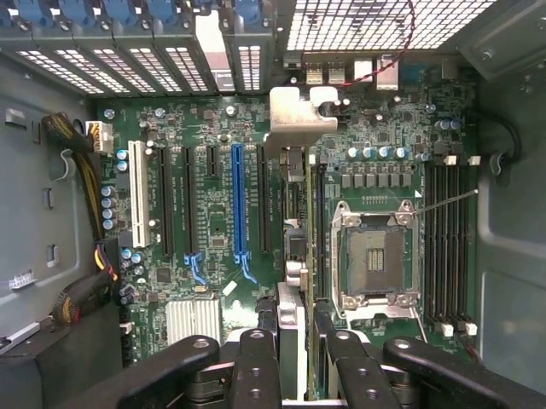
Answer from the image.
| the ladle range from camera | no ladle in this image |
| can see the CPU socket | true |
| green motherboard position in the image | (214, 229) |
